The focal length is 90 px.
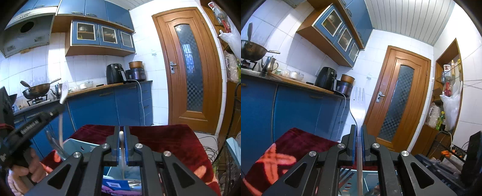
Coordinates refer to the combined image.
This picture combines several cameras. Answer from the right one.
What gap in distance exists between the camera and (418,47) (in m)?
1.29

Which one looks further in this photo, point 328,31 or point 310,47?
point 310,47

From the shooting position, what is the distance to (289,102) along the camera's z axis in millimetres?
470

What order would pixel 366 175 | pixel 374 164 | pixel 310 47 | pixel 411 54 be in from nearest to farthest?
pixel 374 164 → pixel 366 175 → pixel 310 47 → pixel 411 54

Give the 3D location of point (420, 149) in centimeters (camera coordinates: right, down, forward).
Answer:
(79.9, 60.6, 91.9)

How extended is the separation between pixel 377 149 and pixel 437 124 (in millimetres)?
1257

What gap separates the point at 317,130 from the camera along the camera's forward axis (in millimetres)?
866

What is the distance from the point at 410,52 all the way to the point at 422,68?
37.4cm

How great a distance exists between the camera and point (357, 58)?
5.188ft

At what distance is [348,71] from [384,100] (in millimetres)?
828

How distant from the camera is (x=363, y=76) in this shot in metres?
1.54

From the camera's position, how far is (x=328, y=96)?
34.61 inches

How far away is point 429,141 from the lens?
0.79 m

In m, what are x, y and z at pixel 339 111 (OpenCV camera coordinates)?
(-0.260, 0.108, 1.222)

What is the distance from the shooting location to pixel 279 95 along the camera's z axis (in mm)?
386

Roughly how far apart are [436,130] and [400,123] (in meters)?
0.65

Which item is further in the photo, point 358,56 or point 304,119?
point 358,56
